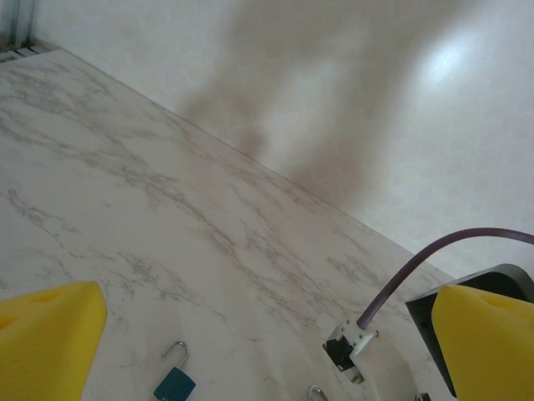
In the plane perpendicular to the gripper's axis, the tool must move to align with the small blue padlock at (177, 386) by 7.5 centimetres left and 19.0 centimetres down.
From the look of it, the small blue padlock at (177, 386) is 26.4 centimetres from the camera.
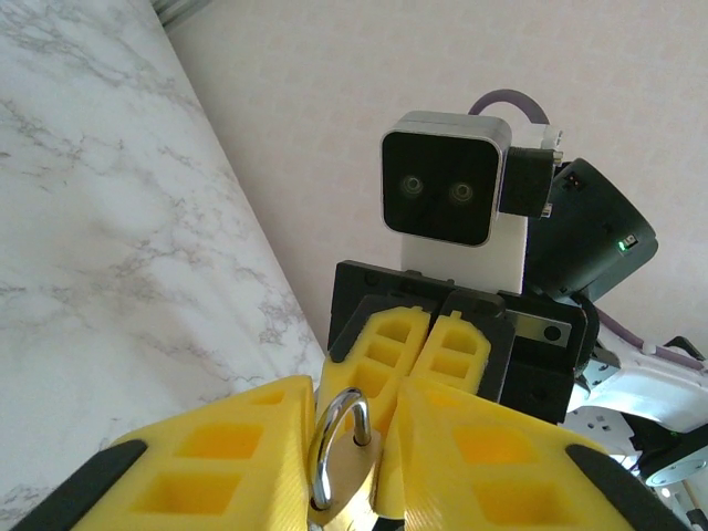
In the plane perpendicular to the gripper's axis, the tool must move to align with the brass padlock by 0.3 centimetres left and 2.0 centimetres down.
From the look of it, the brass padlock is 10.2 centimetres from the camera.
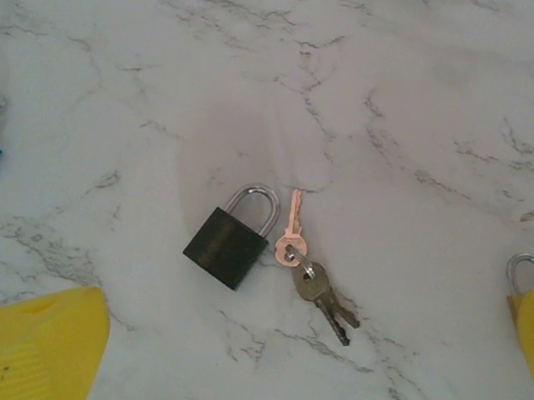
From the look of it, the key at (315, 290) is 19.9 centimetres from the camera.
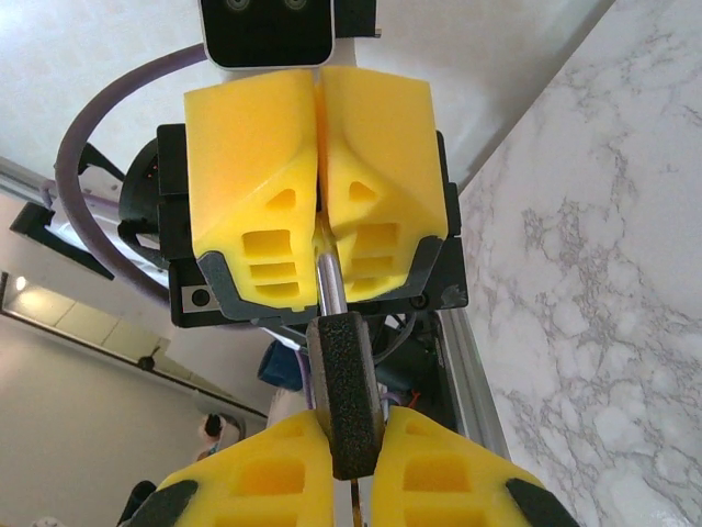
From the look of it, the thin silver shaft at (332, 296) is 8.5 centimetres from the camera.
